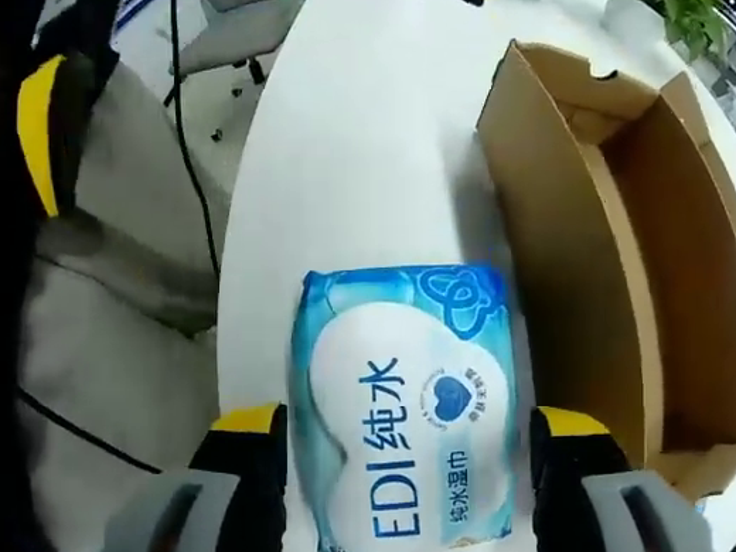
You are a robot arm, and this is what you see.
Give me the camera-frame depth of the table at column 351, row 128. 0.208 m
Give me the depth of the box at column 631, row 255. 0.166 m
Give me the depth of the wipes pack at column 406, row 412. 0.099 m
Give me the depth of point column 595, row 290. 0.093 m
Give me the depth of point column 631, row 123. 0.153 m
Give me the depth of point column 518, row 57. 0.116 m
